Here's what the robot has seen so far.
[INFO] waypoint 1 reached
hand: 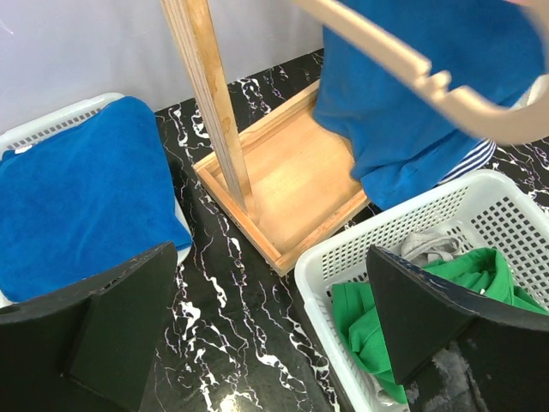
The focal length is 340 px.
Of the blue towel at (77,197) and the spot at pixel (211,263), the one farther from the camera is the spot at pixel (211,263).
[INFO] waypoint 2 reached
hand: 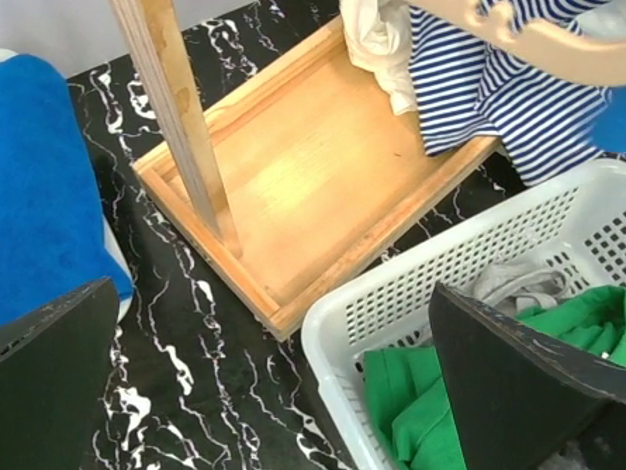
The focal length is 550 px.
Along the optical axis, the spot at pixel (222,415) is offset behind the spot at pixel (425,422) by 9.1 cm.
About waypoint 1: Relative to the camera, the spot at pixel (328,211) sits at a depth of 57.8 cm.
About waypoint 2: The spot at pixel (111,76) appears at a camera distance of 67.4 cm.
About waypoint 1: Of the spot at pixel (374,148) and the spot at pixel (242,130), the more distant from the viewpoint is the spot at pixel (242,130).
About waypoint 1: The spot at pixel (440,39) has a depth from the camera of 38.6 cm.
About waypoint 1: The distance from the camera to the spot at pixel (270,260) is 51.2 cm.
